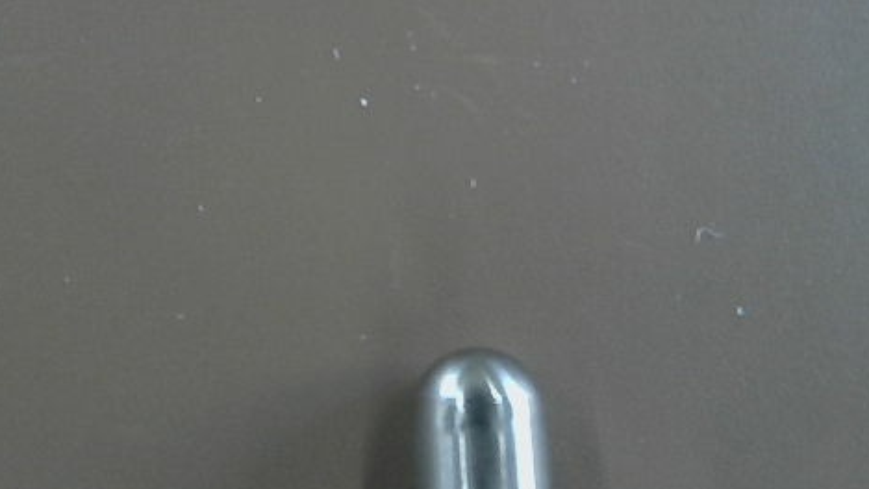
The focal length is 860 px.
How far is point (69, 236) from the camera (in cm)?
17.1
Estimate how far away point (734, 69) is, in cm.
18.4
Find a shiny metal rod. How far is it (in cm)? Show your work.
Pixel: (480, 425)
Endpoints: (421, 475), (547, 468)
Size in pixels = sqrt((547 - 421)^2 + (475 - 468)^2) = 126 px
Real size ≈ 2.4 cm
Distance = focal length * real size / size in pixels = 860 * 2.4 / 126 = 16.4 cm
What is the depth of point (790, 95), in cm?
18.4
